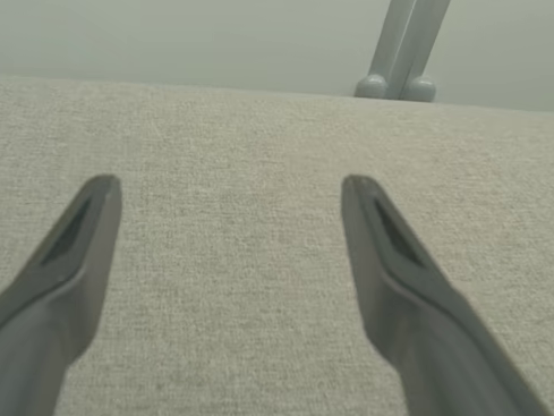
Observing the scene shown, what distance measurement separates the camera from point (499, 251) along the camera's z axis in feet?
0.834

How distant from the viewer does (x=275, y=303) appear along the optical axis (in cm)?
20.6

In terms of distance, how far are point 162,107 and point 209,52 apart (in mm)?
347

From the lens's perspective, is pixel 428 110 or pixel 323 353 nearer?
pixel 323 353

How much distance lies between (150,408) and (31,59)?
0.542 meters

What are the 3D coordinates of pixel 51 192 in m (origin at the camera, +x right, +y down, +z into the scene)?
(-0.097, -0.007, 0.230)

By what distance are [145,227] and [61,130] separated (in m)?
0.087

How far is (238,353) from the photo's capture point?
0.613ft

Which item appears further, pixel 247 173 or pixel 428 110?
pixel 428 110

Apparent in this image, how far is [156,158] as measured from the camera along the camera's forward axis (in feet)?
0.863

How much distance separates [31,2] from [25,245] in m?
0.453

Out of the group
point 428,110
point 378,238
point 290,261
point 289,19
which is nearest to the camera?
point 378,238

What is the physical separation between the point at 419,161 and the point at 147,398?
0.654ft

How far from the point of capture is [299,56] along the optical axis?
2.184 ft

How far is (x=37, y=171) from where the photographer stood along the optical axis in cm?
23.8

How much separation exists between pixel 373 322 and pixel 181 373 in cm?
10.3

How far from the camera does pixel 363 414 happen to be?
180mm

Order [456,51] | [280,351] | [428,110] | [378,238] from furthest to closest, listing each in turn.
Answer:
1. [456,51]
2. [428,110]
3. [280,351]
4. [378,238]

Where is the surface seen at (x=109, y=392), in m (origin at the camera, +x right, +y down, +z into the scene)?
(-0.051, 0.056, 0.167)

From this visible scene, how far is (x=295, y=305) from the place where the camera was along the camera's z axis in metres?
0.207

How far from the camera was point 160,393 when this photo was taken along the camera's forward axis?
17.0 cm

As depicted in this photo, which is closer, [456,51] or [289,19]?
[289,19]

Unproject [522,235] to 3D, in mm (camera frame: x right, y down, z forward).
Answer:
(112, 12, 267)
